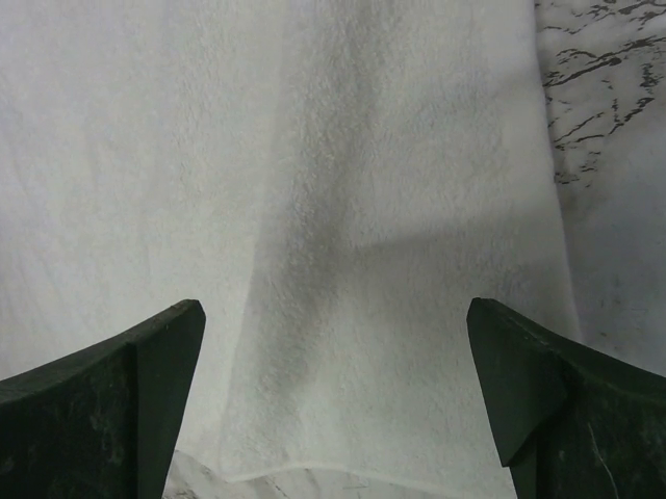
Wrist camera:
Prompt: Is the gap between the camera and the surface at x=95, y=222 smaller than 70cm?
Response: yes

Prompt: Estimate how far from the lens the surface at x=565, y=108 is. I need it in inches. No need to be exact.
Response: Somewhere near 5in.

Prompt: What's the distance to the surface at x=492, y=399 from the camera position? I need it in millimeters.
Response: About 126mm from the camera.

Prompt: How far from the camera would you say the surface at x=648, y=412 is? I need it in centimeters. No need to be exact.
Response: 6cm.

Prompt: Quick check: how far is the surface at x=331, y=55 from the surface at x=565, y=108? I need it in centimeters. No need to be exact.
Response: Just about 8cm.

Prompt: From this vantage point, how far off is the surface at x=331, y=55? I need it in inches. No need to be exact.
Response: Estimated at 6in.

